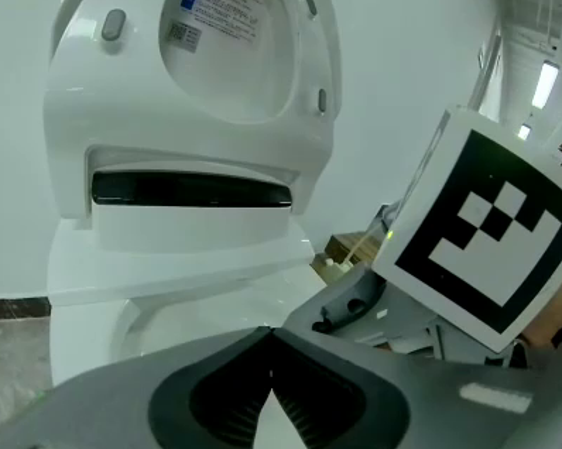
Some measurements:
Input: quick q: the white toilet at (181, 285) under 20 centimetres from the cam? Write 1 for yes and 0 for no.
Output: 0
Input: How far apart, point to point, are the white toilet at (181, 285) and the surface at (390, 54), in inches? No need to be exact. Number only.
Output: 38
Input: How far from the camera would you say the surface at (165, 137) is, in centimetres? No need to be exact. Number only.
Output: 20
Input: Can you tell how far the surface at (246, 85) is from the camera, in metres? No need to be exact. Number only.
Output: 0.30
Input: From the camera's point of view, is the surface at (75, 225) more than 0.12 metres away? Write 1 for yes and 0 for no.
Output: 1
